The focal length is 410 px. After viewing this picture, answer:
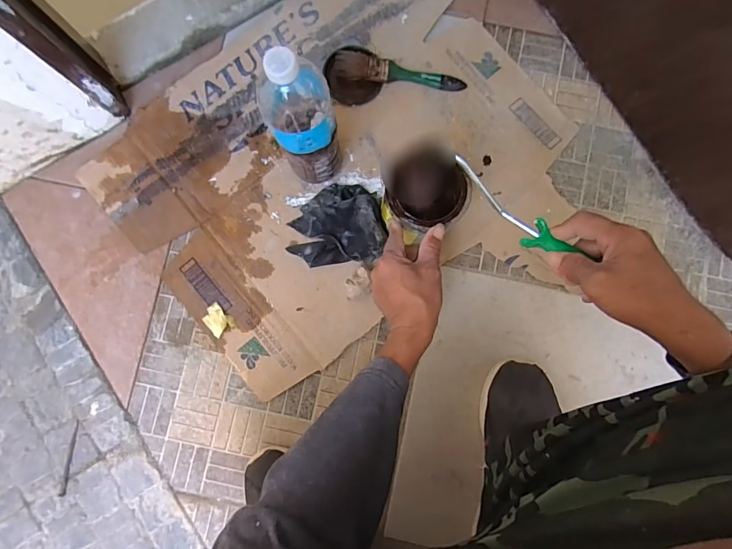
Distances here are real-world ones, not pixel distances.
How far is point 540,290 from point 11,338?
2.624 feet

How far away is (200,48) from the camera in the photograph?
2.185 feet

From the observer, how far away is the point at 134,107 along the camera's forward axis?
65.0 centimetres

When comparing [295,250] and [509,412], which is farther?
[295,250]

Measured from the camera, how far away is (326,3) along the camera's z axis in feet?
2.159

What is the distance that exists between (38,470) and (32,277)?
0.936ft

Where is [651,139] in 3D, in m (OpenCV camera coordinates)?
(0.429, -0.204, 0.617)

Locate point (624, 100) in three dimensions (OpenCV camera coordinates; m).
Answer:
(0.393, -0.265, 0.624)

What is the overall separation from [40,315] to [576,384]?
2.663 feet

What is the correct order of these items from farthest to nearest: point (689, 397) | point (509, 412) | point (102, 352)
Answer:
1. point (102, 352)
2. point (509, 412)
3. point (689, 397)

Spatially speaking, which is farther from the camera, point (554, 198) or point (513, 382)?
point (554, 198)

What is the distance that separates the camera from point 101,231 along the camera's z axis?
63.2 centimetres

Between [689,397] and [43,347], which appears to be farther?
[43,347]

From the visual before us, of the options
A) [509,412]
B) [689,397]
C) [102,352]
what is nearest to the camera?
[689,397]

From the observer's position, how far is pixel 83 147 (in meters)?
0.647

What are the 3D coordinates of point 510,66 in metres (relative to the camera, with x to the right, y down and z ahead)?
(0.231, -0.334, 0.657)

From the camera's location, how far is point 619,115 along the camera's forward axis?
64.2cm

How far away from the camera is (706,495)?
21.1 cm

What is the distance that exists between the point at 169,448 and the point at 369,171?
1.673 feet

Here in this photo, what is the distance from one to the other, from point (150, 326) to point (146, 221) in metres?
0.160

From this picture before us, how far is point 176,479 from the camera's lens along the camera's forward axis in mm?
597

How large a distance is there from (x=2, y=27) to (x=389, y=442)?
0.593 meters

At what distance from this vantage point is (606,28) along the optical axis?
0.592 meters
